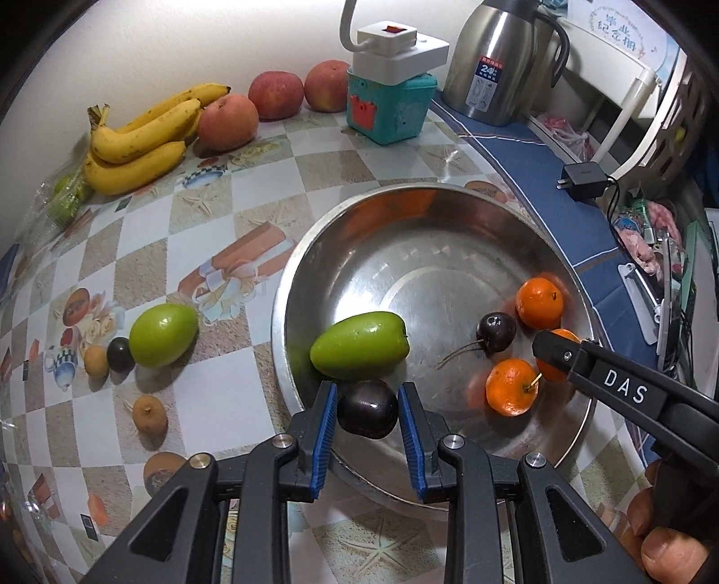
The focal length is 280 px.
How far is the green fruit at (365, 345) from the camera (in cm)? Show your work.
Actual size ≈ 5.4 cm
Opposite edges: (310, 356), (406, 338)
Apparent size = √((406 − 310)² + (356 − 338)²) = 98 px
Distance = focal length × actual size ÷ apparent size = 280 × 5.4 ÷ 98 = 15.4 cm
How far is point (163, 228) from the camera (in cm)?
19.9
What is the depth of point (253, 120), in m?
0.230
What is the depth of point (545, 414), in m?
0.164
